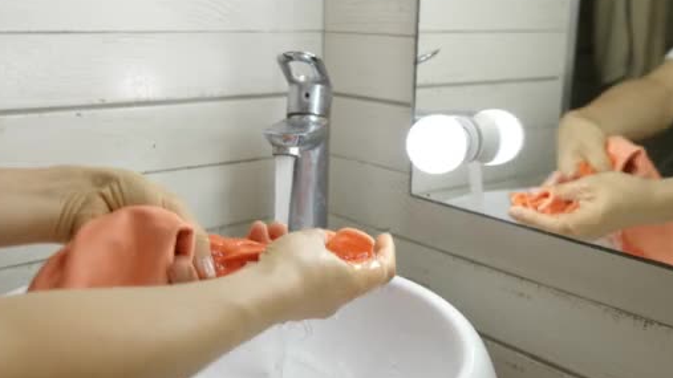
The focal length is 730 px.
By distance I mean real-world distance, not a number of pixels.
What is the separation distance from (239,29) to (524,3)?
418mm

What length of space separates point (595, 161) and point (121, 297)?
0.68 metres

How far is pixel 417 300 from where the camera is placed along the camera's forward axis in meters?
0.83

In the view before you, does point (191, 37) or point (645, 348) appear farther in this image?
point (191, 37)

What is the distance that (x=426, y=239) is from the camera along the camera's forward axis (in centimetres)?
106

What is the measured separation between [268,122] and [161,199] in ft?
1.26

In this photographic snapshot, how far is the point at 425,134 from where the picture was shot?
104cm

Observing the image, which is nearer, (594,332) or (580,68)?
(594,332)

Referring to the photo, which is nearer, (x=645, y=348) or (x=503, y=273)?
(x=645, y=348)

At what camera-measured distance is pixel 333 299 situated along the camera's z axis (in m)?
0.58

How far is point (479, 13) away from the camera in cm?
108

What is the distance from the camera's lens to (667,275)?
2.52ft

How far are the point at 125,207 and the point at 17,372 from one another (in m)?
0.37

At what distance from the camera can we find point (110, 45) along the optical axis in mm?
960

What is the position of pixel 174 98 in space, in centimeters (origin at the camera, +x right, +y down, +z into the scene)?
(-23, -13, 103)

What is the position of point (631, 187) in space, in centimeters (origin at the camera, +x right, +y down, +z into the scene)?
(36, 0, 88)

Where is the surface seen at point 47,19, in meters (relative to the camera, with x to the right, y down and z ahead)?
(-0.35, -0.21, 0.90)

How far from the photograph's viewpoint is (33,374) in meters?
0.40

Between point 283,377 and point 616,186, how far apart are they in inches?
18.5

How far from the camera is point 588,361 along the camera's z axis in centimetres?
85

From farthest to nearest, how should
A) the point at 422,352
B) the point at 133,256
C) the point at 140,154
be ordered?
the point at 140,154 → the point at 422,352 → the point at 133,256

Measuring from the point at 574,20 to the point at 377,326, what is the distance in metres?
0.52

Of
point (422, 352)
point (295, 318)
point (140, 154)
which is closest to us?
point (295, 318)
